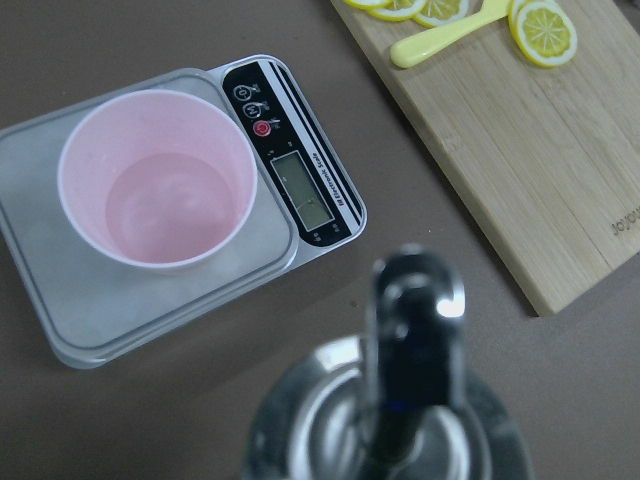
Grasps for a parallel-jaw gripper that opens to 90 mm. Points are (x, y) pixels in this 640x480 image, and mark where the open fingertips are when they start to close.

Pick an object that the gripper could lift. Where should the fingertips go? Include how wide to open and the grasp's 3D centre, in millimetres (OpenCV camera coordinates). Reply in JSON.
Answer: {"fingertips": [[93, 253], [254, 212]], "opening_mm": 90, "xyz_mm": [-81, -4, 262]}

